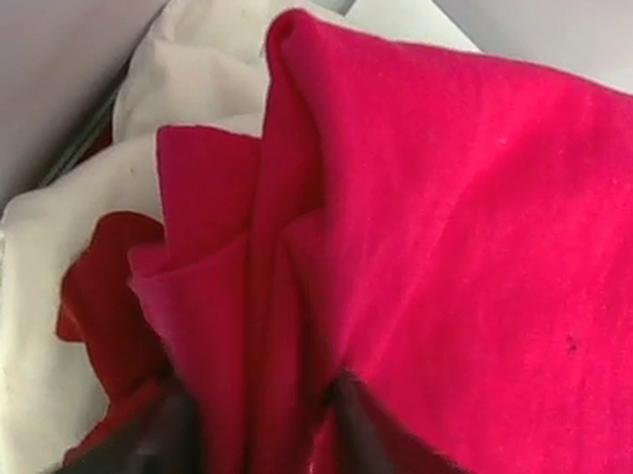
**Question:** how far is the red cloth located at x=555, y=269 away from the gripper tips
a) 8.0 centimeters
b) 14.5 centimeters
**Answer:** a

